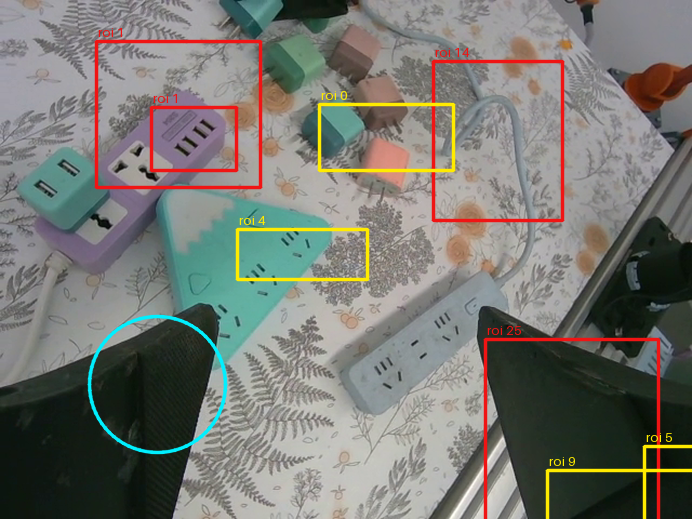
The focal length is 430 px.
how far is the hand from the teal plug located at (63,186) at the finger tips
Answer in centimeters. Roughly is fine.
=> about 21 cm
